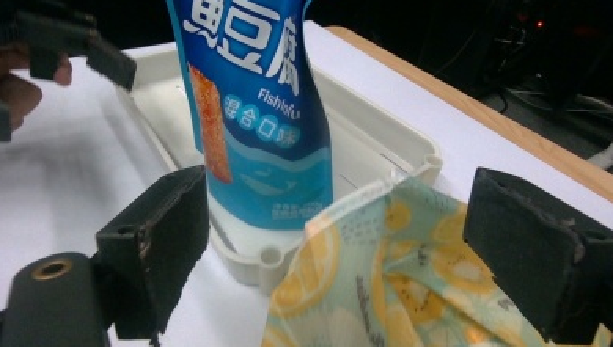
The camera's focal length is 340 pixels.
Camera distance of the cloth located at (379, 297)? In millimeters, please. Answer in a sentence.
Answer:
Seen from the camera, the cloth located at (379, 297) lies at a depth of 140 mm.
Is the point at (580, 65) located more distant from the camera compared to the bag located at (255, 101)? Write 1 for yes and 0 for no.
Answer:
1
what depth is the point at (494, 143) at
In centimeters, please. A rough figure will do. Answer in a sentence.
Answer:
Measured from the camera, the point at (494, 143) is 38 cm away.
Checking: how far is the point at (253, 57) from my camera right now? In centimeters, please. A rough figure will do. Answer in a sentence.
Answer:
The distance between the lens and the point at (253, 57) is 19 cm.
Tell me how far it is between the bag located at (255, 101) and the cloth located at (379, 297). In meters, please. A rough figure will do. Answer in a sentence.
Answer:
The segment joining the bag located at (255, 101) and the cloth located at (379, 297) has a length of 0.13 m.
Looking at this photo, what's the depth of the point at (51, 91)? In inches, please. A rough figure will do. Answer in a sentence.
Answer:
Measured from the camera, the point at (51, 91) is 15 in away.
